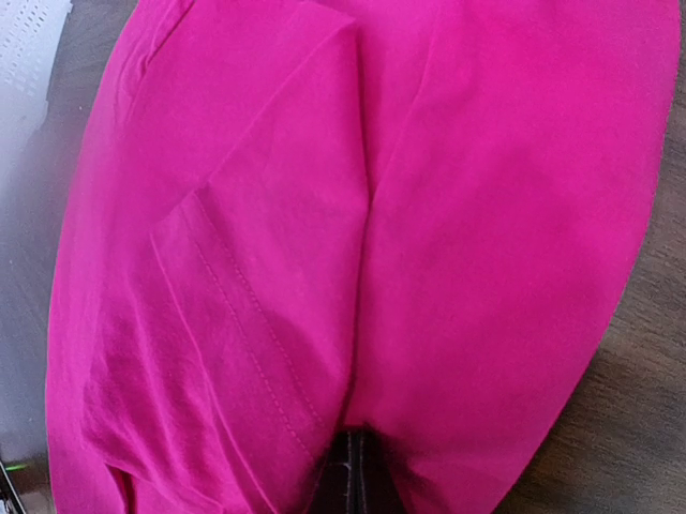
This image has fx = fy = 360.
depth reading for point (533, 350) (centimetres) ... 8
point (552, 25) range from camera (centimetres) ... 8
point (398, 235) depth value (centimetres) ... 9
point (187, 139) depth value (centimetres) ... 13
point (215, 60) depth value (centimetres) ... 13
